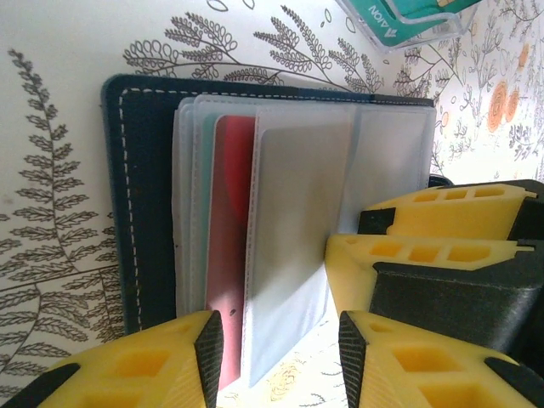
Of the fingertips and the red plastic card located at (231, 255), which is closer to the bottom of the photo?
the fingertips
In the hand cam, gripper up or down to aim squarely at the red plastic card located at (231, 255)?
up
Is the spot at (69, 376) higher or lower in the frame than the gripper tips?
lower
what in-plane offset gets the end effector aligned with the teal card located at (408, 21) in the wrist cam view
4.6 centimetres to the right and 8.0 centimetres up
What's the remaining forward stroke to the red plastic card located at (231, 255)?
0.9 centimetres
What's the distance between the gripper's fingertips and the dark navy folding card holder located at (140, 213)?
4.9 centimetres
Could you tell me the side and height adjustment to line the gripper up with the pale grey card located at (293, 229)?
0.4 centimetres to the right and 1.6 centimetres up
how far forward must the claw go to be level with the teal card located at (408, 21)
6.6 centimetres
